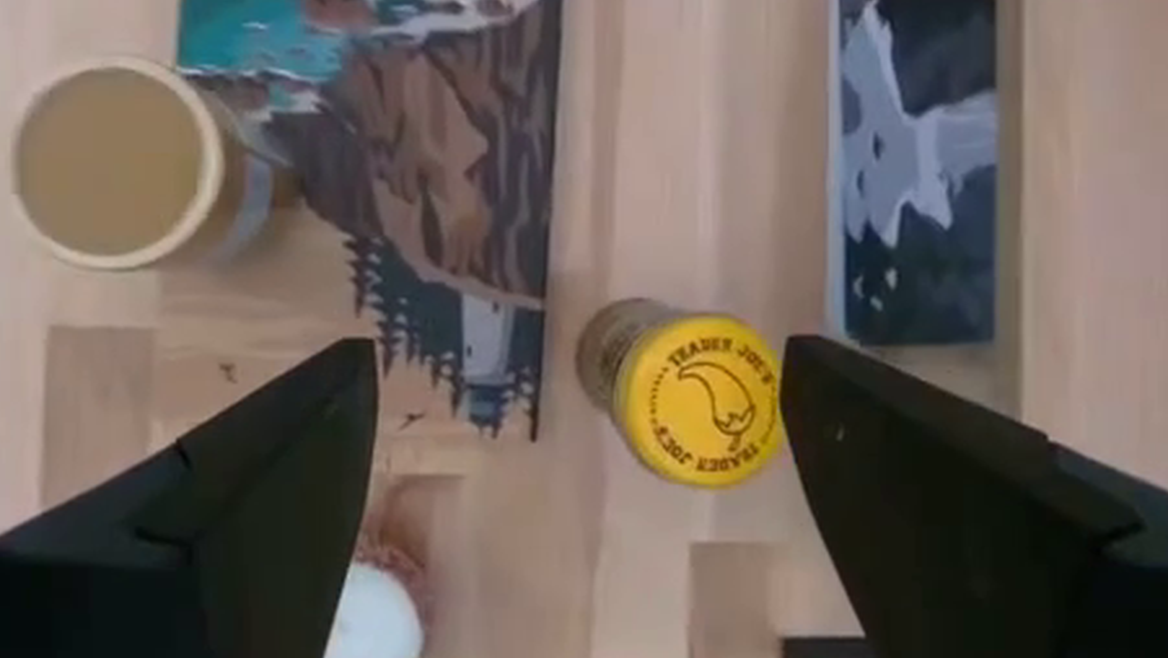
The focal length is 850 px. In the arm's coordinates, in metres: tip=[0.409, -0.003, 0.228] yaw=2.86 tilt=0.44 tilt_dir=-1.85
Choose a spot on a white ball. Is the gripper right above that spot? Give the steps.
White ball: at (371, 651)
Where the gripper would land: (534, 335)
Error right in the picture ~ -0.061 m
Error up in the picture ~ -0.117 m
Picture right, in the arm's axes = (cos(yaw), sin(yaw)) = (cos(2.86), sin(2.86)) = (-0.961, 0.278)
Picture up, in the arm's axes = (-sin(yaw), cos(yaw)) = (-0.278, -0.961)
Move = error right * picture right + error up * picture up = -0.061 * (-0.961, 0.278) + (-0.117) * (-0.278, -0.961) = (0.091, 0.095) m
Goal = tip + move = (0.409, -0.003) + (0.091, 0.095) = (0.500, 0.092) m
Length of the move = sqrt(0.091**2 + 0.095**2) = 0.132 m
Lined up (within 0.02 m)? 0.132 >= 0.02, so no
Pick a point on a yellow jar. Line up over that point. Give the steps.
Yellow jar: at (677, 366)
Where the gripper would land: (534, 335)
Error right in the picture ~ 0.037 m
Error up in the picture ~ -0.006 m
Picture right, in the arm's axes = (cos(yaw), sin(yaw)) = (cos(2.86), sin(2.86)) = (-0.961, 0.278)
Picture up, in the arm's axes = (-sin(yaw), cos(yaw)) = (-0.278, -0.961)
Move = error right * picture right + error up * picture up = 0.037 * (-0.961, 0.278) + (-0.006) * (-0.278, -0.961) = (-0.034, 0.016) m
Goal = tip + move = (0.409, -0.003) + (-0.034, 0.016) = (0.375, 0.013) m
Length of the move = sqrt((-0.034)**2 + 0.016**2) = 0.038 m
Already lined up (within 0.02 m)? 0.038 >= 0.02, so no
